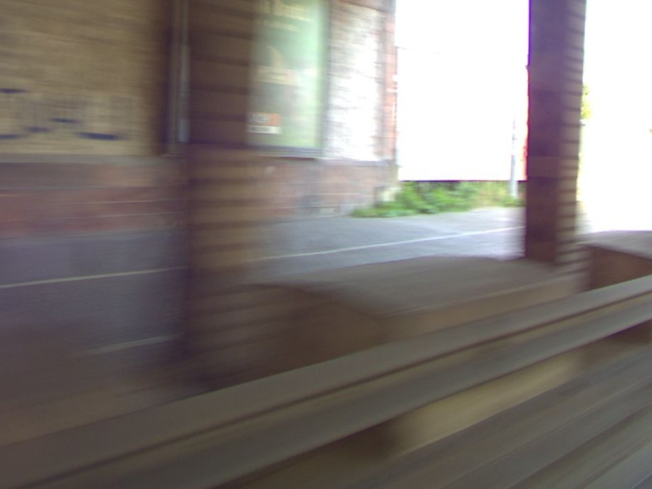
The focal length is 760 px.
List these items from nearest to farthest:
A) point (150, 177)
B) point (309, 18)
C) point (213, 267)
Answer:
point (213, 267) → point (150, 177) → point (309, 18)

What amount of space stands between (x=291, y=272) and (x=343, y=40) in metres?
7.17

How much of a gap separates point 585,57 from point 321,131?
7.98 metres

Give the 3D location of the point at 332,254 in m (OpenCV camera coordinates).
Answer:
(0.05, 0.11, 9.37)

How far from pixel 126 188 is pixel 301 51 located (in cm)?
428

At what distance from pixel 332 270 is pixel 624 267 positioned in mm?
2773

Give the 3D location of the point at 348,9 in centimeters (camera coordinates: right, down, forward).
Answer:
(41, -415, 1404)

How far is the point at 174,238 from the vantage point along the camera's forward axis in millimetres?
9820

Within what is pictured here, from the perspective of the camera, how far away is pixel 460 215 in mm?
15129

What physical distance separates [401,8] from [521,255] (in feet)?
34.0

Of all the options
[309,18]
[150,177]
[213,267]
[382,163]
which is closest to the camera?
[213,267]

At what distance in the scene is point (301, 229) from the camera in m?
11.5

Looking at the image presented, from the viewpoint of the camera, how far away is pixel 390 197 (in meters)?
15.1

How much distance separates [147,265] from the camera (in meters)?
7.61

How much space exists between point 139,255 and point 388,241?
3.78 metres

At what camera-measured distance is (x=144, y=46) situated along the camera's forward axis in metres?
10.3

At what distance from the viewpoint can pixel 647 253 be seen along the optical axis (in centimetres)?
647

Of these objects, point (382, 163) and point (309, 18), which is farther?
point (382, 163)

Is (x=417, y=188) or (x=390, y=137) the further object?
(x=417, y=188)

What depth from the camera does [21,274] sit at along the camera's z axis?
6676 millimetres

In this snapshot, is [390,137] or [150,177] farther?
[390,137]

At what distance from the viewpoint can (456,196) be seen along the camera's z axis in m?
16.8

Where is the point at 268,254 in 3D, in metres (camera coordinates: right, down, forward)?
(-0.68, 0.11, 9.05)
